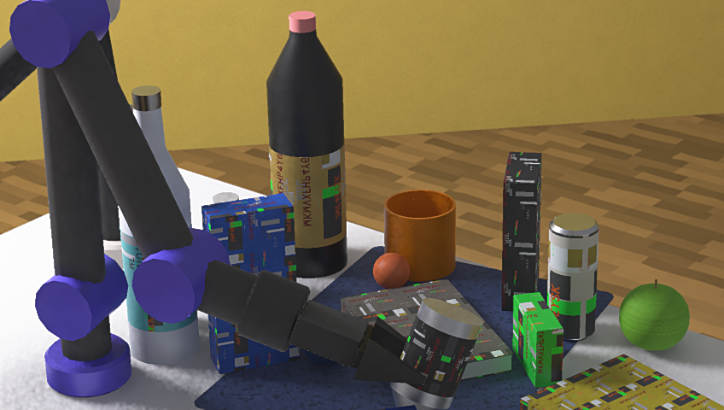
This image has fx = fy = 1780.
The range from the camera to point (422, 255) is 2.1 m.
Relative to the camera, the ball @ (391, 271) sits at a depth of 2.0 m.
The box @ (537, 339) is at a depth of 1.8 m.
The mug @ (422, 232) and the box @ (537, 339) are 0.3 m apart.
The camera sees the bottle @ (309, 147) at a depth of 2.0 m.
